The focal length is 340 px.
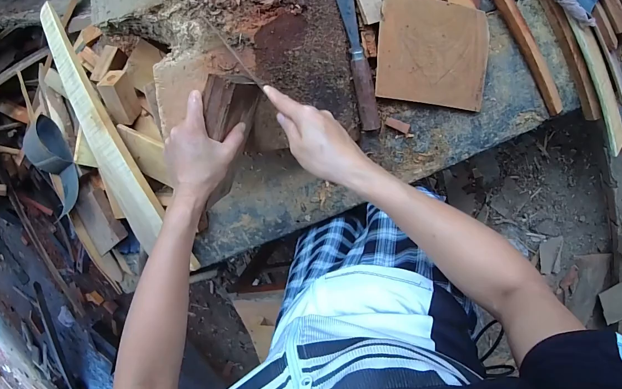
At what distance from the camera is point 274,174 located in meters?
0.674

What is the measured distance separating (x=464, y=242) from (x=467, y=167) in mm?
947

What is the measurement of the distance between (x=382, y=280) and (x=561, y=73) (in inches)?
20.55

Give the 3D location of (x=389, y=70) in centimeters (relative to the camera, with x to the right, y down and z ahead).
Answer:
(13.3, -20.6, 53.4)

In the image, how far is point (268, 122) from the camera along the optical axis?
0.494m

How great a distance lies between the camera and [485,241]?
28.8 centimetres

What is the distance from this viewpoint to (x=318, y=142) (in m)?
0.347

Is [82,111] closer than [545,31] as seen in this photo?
No

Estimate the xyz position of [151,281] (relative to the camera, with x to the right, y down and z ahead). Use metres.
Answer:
(-0.160, 0.088, 0.311)

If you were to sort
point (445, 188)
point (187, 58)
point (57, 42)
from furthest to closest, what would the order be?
point (445, 188) → point (57, 42) → point (187, 58)

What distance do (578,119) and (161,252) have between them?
1382 millimetres

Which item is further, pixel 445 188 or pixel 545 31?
pixel 445 188

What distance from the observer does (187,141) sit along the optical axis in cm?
36.7

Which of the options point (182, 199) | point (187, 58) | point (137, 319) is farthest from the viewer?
point (187, 58)

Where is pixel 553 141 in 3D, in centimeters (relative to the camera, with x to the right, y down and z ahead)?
(93.5, -20.7, 105.8)

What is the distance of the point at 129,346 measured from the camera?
0.895 ft

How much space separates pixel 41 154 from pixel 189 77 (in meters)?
0.483

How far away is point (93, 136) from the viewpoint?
23.90 inches

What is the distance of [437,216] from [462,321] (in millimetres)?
153

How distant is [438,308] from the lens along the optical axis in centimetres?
35.1

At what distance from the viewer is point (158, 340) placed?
28.6 cm

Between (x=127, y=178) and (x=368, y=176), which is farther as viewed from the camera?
(x=127, y=178)

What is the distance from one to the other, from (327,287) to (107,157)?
1.774ft
